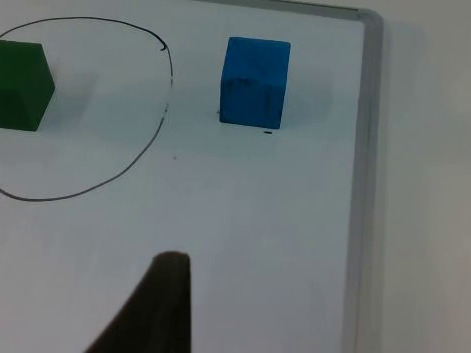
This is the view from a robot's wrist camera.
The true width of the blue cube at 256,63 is 1.9 in.
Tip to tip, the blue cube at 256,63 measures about 2.7 in.
